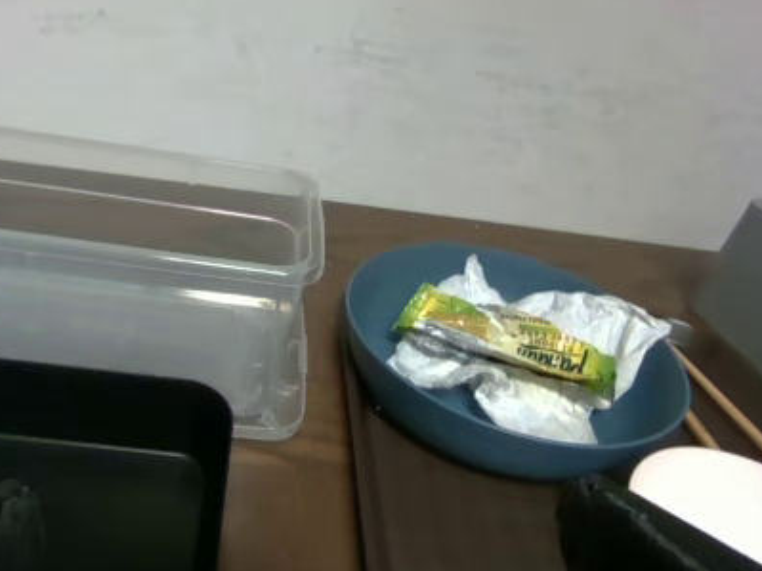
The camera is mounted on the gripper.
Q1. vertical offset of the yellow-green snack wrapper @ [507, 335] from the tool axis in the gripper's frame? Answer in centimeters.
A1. The up/down offset of the yellow-green snack wrapper @ [507, 335] from the tool axis, in the gripper's own frame, is 12.8 cm down.

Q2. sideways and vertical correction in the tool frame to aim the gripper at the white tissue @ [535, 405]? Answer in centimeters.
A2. Aligning the claw with the white tissue @ [535, 405] in the tool frame takes 13.9 cm right and 14.7 cm down.

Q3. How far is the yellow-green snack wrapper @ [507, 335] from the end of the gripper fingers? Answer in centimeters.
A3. About 33.2 cm from the yellow-green snack wrapper @ [507, 335].

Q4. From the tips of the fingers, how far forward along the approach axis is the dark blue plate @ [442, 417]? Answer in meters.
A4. Still 0.183 m.

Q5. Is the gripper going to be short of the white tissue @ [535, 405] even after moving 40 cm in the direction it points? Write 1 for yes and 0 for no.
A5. 0

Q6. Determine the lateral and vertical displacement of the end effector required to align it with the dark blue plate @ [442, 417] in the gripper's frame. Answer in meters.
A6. The sideways and vertical offset from the gripper's axis to the dark blue plate @ [442, 417] is 0.073 m right and 0.123 m down.

